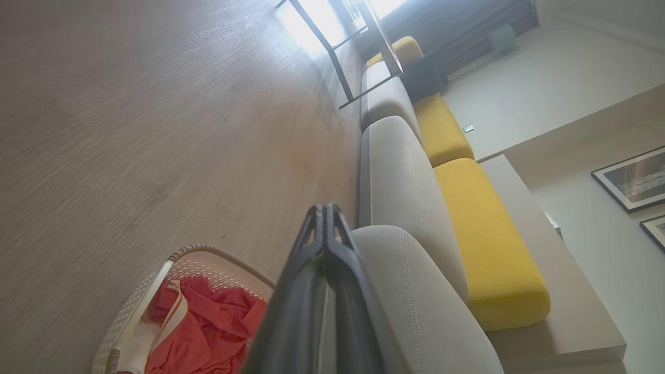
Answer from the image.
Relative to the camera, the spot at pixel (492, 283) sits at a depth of 1276 millimeters.
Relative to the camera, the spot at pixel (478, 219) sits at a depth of 1547 millimeters.
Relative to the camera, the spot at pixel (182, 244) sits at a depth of 523 millimeters.
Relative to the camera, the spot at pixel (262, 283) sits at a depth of 475 millimeters.
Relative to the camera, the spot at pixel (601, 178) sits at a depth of 2008 millimeters.
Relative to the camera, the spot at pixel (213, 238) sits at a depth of 591 millimeters.
